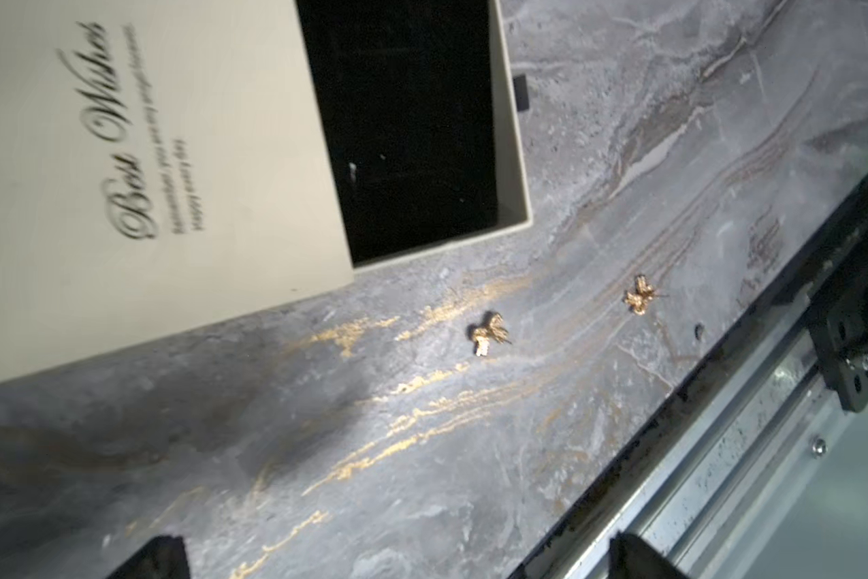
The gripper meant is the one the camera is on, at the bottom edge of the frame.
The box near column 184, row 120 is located 10.0 cm from the end effector's fingertips.
